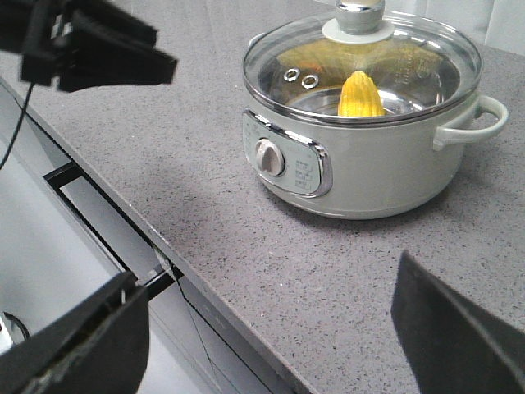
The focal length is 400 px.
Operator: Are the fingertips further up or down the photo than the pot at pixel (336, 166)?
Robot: Down.
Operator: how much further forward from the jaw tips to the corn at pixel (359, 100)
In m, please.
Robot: 0.349 m.
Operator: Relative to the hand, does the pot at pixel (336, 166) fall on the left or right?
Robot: Right.
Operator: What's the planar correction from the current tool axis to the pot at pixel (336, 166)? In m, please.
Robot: Right: 0.065 m and down: 0.039 m.
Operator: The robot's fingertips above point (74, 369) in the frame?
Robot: Yes.
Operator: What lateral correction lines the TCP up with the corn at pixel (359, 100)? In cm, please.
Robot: Right: 10.3 cm.
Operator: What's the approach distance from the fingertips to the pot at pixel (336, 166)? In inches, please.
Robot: 9.9 in.
